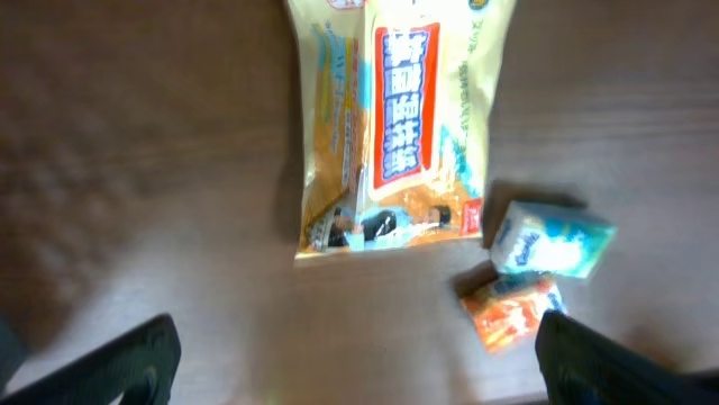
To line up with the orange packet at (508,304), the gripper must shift right.
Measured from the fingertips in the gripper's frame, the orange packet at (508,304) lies 0.120 m to the right, 0.131 m down and 0.158 m forward.
